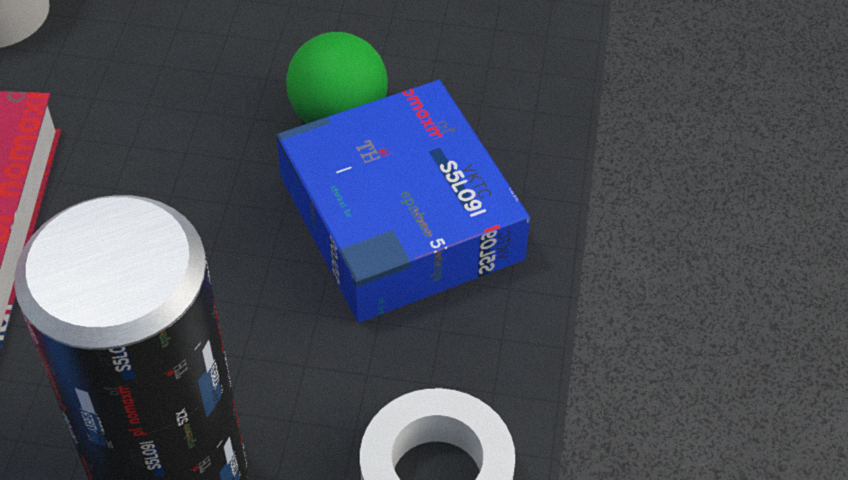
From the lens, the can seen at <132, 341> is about 36.9 centimeters away.
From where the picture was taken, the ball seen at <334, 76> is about 55.6 centimeters away.
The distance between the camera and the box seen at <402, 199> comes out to 53.0 centimeters.
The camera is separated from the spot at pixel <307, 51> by 56.4 centimeters.
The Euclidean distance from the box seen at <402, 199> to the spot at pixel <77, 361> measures 18.5 centimeters.
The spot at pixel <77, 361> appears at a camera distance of 37.4 centimeters.
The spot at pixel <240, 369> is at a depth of 51.6 centimeters.
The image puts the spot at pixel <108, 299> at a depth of 37.2 centimeters.
